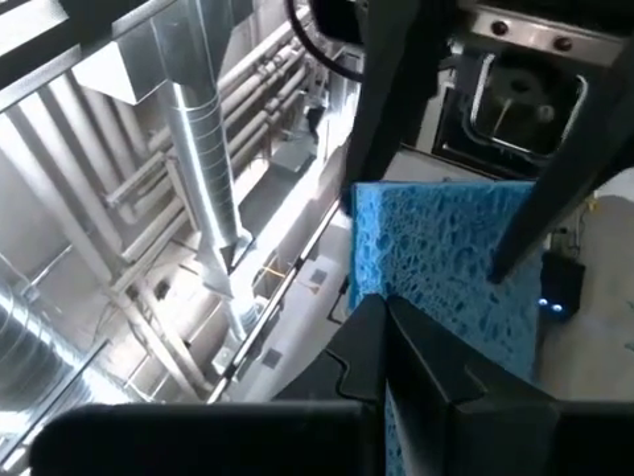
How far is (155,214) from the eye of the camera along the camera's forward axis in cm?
375.2

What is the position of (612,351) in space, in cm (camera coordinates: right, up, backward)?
(187.7, -71.9, -256.0)

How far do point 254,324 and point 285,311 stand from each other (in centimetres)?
38.8

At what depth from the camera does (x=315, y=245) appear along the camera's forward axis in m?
5.034

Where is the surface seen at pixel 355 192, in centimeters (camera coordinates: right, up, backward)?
(1.1, 1.2, -11.4)

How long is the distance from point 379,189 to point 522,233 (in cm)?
4.1

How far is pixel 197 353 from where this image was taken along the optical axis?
455.8 cm

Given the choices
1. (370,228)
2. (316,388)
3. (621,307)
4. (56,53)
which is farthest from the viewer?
(621,307)

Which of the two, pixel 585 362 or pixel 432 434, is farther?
pixel 585 362

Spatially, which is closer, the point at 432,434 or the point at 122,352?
the point at 432,434

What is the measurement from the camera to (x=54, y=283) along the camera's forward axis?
9.746ft

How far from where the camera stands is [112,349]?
12.096 feet

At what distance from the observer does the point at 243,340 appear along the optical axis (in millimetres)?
4684

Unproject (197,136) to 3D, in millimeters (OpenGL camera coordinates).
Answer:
(-736, 627, -2719)

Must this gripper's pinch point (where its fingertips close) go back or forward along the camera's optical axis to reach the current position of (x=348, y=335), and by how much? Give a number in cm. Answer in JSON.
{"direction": "back", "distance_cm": 2.8}

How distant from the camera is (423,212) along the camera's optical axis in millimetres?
109

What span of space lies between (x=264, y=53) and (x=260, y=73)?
0.165 m

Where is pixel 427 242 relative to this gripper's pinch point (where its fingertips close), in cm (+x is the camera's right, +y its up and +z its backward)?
(1.1, 1.9, -0.2)

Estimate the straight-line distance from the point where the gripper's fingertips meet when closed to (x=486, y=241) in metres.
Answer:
0.036

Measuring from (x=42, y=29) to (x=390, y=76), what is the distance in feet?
6.441

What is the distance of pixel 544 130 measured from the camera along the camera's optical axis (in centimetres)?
17.7

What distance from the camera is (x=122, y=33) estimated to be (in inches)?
75.43

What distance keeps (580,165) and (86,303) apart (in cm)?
368.2

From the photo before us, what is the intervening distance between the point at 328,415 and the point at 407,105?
122mm

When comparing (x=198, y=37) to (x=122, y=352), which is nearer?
(x=198, y=37)

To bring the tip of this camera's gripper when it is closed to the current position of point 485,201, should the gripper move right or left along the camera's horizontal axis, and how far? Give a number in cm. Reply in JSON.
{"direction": "right", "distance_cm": 2.9}

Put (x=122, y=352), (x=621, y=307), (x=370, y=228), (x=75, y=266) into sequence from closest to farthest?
1. (x=370, y=228)
2. (x=621, y=307)
3. (x=75, y=266)
4. (x=122, y=352)
